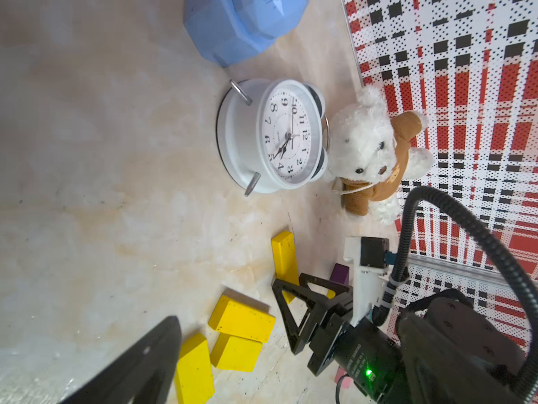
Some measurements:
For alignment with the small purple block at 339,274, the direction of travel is right.
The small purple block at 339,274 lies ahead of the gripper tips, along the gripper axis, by 25.8 centimeters.
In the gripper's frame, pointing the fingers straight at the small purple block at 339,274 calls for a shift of 9.3 centimeters to the right and 22.1 centimeters down.
